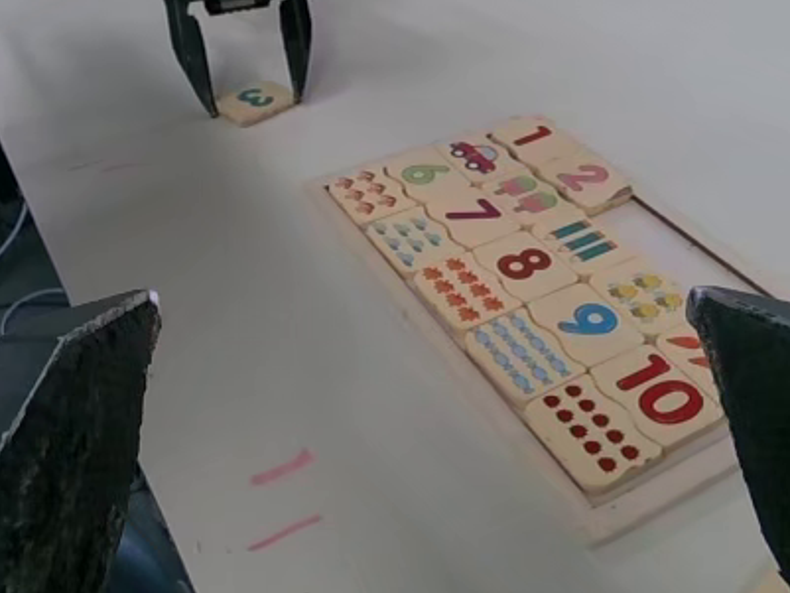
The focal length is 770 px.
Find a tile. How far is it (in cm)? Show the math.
Pixel: (590, 432)
Endpoints: (553, 390), (628, 476)
Size in the image = √((628 − 553)² + (476 − 390)²) = 114 px
Actual size ≈ 3.6 cm
Depth = focal length × actual size / size in the image = 770 × 3.6 / 114 = 24.3 cm
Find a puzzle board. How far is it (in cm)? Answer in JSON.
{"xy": [550, 274], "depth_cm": 29.4}
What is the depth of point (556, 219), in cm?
32.0
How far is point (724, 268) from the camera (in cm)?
29.3
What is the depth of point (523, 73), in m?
0.421
